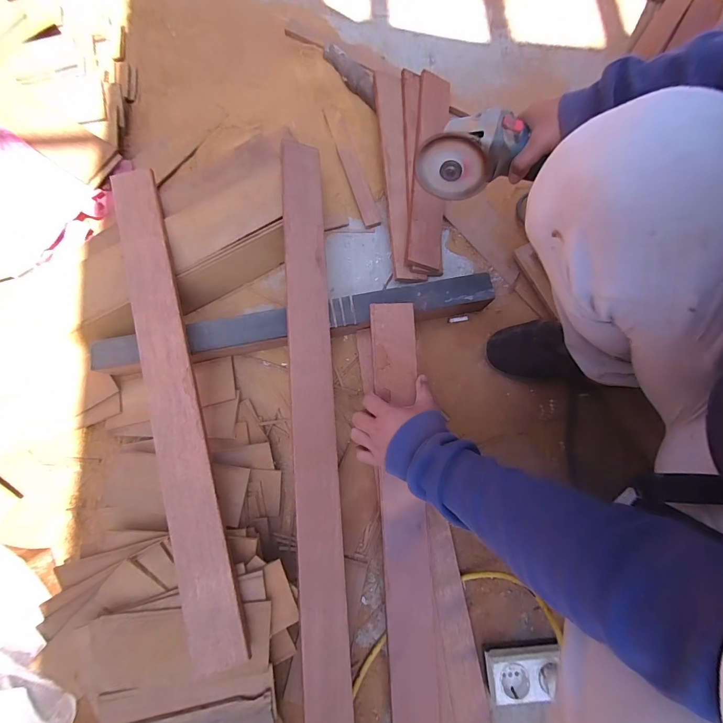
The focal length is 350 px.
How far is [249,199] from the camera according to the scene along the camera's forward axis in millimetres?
563

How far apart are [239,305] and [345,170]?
32.5 cm

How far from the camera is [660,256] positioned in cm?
23.0

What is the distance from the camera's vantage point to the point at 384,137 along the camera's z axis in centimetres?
62.6

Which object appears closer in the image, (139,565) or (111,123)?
(139,565)

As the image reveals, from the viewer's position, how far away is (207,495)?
0.446 metres

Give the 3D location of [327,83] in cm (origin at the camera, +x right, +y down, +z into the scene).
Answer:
(-6.6, -54.0, 68.0)

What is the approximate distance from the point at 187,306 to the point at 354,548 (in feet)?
1.562

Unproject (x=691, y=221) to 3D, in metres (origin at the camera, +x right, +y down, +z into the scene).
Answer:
(0.199, -0.084, 0.212)

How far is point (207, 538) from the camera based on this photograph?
1.418 ft

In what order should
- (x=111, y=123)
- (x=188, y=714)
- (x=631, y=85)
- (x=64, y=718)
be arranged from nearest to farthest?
(x=631, y=85) < (x=188, y=714) < (x=64, y=718) < (x=111, y=123)

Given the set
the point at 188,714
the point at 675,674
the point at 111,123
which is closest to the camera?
the point at 675,674

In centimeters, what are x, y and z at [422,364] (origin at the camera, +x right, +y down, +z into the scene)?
(10.8, 0.5, 61.8)

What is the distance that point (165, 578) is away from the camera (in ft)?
1.472

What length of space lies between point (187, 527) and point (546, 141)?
642 millimetres

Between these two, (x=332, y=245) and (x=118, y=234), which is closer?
(x=118, y=234)

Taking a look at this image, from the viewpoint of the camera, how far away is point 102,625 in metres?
0.415

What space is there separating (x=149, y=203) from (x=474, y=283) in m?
0.519

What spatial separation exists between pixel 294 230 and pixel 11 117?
530 millimetres

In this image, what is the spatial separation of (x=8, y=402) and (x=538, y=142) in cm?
86.4

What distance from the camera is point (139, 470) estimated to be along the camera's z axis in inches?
20.67

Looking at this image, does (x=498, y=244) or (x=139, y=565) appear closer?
(x=139, y=565)

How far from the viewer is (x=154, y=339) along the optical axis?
499 millimetres
